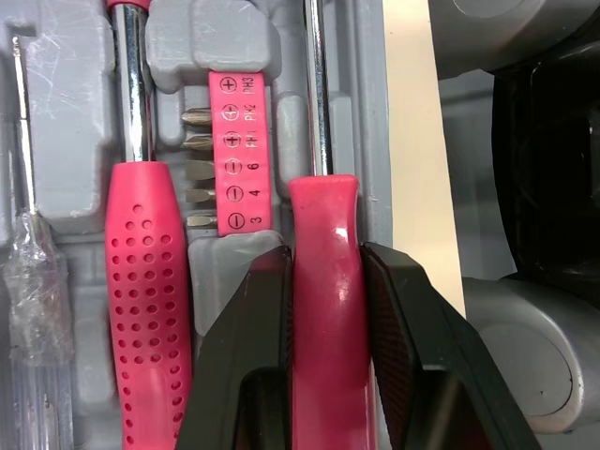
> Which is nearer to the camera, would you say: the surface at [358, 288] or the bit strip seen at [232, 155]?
surface at [358, 288]
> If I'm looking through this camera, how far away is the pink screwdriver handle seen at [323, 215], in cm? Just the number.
9.3
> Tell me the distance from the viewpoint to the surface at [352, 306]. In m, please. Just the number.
0.087
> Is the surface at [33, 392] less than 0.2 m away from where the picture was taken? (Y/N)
Y
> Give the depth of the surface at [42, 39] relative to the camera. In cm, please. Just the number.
10.5
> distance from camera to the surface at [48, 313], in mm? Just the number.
107
